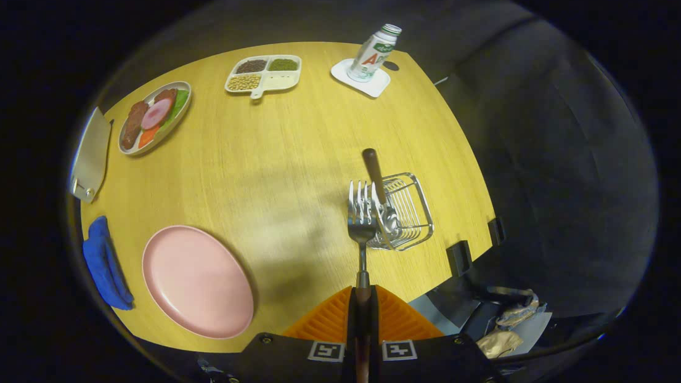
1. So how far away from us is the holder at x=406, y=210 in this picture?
It's about 0.361 m away.
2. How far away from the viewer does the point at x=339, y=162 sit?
0.359 m from the camera.
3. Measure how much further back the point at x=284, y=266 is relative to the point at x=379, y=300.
Approximately 0.169 m.
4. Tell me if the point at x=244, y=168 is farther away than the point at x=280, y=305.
yes
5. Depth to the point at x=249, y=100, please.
Somewhere near 0.348 m.
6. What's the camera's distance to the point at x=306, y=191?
Its depth is about 0.325 m.
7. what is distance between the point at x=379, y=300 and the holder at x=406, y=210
Roughly 0.275 m in a straight line.
